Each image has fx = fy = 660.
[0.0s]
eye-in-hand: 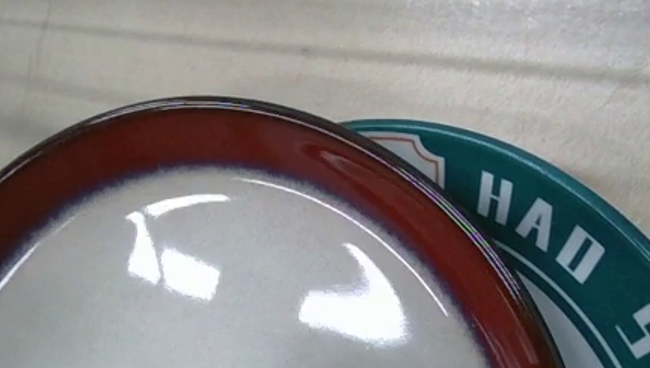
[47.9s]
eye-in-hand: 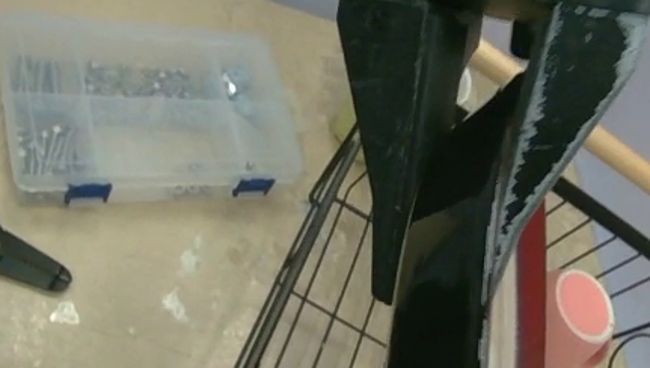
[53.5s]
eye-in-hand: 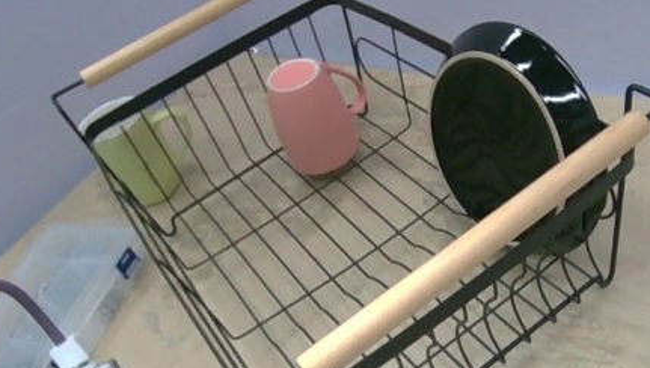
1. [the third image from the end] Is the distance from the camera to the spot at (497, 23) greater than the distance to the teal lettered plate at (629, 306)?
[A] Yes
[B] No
A
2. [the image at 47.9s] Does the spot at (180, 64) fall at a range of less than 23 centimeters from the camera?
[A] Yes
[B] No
B
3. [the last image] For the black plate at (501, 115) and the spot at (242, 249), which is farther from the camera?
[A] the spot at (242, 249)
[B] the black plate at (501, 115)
A
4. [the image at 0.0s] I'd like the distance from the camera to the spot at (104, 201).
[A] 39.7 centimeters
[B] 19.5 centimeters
B
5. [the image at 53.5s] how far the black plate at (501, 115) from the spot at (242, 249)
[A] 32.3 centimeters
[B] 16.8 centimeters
A
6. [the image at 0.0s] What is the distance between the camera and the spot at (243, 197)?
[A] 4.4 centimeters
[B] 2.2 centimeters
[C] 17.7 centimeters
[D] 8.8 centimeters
C
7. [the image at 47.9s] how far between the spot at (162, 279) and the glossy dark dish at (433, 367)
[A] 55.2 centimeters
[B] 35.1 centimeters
B
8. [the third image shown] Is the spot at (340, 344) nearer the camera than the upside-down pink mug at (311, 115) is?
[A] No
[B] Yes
B
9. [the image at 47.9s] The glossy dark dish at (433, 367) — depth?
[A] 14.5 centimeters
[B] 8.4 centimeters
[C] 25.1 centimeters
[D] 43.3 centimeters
A
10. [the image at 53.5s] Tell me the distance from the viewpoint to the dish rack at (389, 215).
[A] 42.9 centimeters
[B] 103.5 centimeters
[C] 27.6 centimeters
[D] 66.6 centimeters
D
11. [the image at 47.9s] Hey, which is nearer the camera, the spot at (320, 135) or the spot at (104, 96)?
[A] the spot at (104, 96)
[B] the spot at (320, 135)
A
